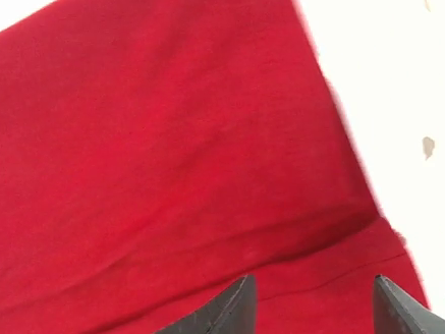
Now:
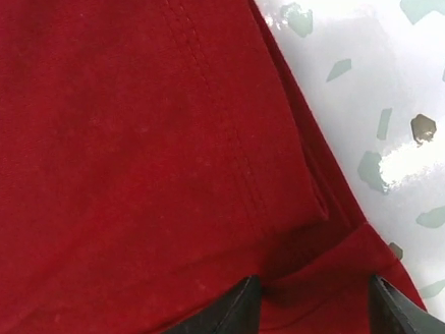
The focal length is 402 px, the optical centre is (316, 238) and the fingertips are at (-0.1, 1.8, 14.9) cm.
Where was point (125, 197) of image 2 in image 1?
[205, 176]
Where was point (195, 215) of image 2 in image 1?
[252, 195]
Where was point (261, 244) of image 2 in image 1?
[299, 222]
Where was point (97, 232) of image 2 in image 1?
[177, 204]
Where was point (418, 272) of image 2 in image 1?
[417, 256]
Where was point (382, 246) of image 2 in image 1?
[392, 237]
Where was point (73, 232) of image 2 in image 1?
[160, 203]
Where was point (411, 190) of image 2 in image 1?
[416, 190]
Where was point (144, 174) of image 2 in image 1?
[221, 160]
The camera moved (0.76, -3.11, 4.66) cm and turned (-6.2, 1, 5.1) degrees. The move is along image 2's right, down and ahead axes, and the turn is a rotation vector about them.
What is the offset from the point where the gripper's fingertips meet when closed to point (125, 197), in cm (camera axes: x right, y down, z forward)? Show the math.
Match in image 1: (205, 176)
Lens distortion: small
Without the rotation = (205, 176) rotated by (6.2, -1, -5.1) degrees = (188, 141)
Disparity in x = 188 − 125 = 63 px
Pixels from centre = 188 − 316 = -128 px
Depth = (focal length × move right − pixels from centre × move ahead) ÷ disparity = (402 × 0.76 − (-128) × 4.66) ÷ 63 = (305.52 − (-596.48)) ÷ 63 = 902 ÷ 63 = 14.3 cm
Right of the camera = (x − centre x) × depth ÷ focal length = (125 − 316) × 14.3 ÷ 402 = -6.8 cm
Down from the camera = (y − centre y) × depth ÷ focal length = (197 − 238) × 14.3 ÷ 402 = -1.5 cm
Offset = (right, down, depth) − fingertips = (-6.8, -1.5, 14.3) − (-0.1, 1.8, 14.9) = (-6.7, -3.3, -0.6) cm
Is that point where the fingertips would close? no
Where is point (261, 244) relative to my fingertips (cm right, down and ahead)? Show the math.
Match in image 1: (299, 222)
Lens distortion: small
Without the rotation = (299, 222) rotated by (6.2, -1, -5.1) degrees = (288, 180)
Disparity in y = 180 − 244 = -64 px
Pixels from centre = 180 − 238 = -58 px
Depth = (focal length × move down − pixels from centre × move ahead) ÷ disparity = (402 × (-3.11) − (-58) × 4.66) ÷ (-64) = (-1250.22 − (-270.28)) ÷ (-64) = -979.94 ÷ (-64) = 15.3 cm
Right of the camera = (x − centre x) × depth ÷ focal length = (261 − 316) × 15.3 ÷ 402 = -2.1 cm
Down from the camera = (y − centre y) × depth ÷ focal length = (244 − 238) × 15.3 ÷ 402 = 0.2 cm
Offset = (right, down, depth) − fingertips = (-2.1, 0.2, 15.3) − (-0.1, 1.8, 14.9) = (-2.0, -1.6, 0.4) cm
Is that point where the fingertips would close? maybe
